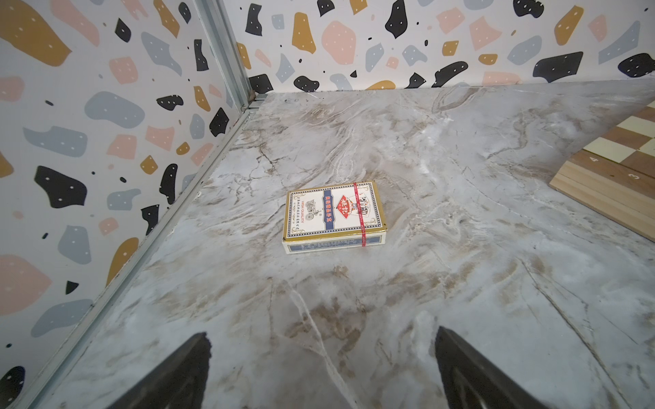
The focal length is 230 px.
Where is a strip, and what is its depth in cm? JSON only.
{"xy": [360, 217], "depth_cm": 20.3}
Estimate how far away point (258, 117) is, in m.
0.39
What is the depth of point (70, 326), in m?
0.23
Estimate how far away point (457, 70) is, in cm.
36.9
